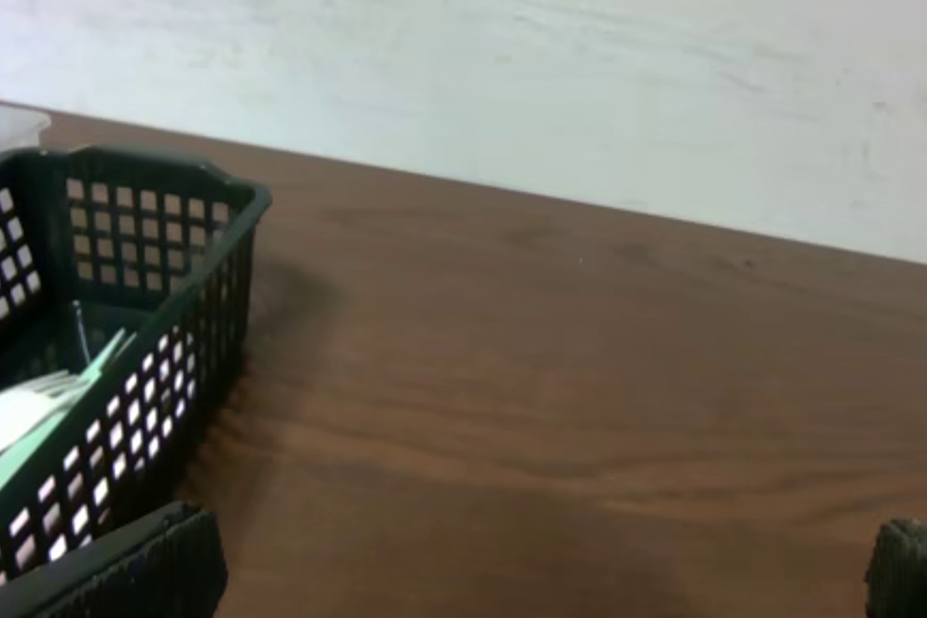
The black basket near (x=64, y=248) lies to the gripper's left.
In the photo, the fork is found to the left of the gripper.
The axial distance from the jaws to the black basket is 10 inches.
The axial distance from the jaws to the fork is 7 inches.
